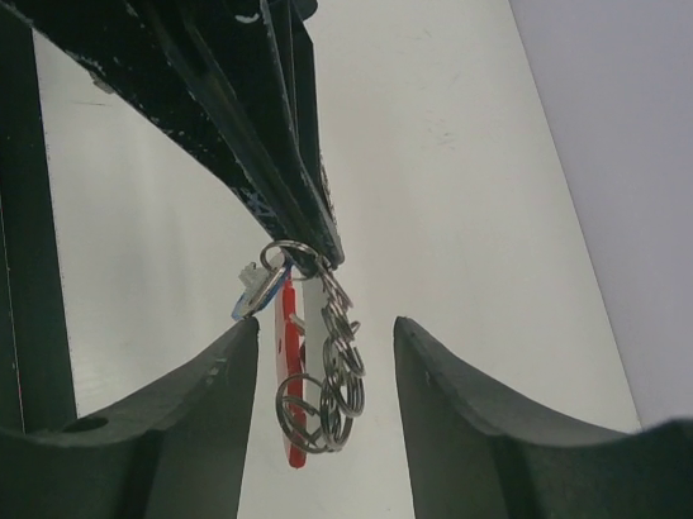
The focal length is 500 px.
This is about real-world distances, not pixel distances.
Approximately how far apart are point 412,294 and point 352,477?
20.8 cm

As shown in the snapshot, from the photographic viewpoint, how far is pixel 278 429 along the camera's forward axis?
1.459 feet

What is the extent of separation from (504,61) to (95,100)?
0.607 m

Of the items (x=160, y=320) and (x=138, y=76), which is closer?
(x=138, y=76)

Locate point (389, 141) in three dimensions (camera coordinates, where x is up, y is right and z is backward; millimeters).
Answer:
(146, 53, -615)

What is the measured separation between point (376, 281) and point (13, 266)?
0.342 m

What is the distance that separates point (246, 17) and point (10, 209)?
0.375 metres

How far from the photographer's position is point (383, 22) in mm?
672

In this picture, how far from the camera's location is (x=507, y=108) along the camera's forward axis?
75.3cm

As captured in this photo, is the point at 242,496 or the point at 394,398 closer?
the point at 242,496

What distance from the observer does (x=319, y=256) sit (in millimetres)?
149

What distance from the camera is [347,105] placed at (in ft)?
1.962

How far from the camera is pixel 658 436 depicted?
36 mm

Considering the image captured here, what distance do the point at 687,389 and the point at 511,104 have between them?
0.462m

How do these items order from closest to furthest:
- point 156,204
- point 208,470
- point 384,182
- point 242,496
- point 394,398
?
point 208,470
point 242,496
point 156,204
point 394,398
point 384,182

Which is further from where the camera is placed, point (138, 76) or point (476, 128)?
point (476, 128)

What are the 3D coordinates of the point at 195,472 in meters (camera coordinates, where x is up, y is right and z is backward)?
(-0.035, -0.025, -0.080)

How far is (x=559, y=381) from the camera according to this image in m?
0.644

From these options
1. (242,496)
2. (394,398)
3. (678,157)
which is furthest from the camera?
(678,157)

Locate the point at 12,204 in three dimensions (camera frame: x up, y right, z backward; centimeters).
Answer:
(4.5, -27.3, -39.1)

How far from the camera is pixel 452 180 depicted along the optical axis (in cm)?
65.2

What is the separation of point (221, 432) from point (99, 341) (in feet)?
1.139

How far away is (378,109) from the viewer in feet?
2.040
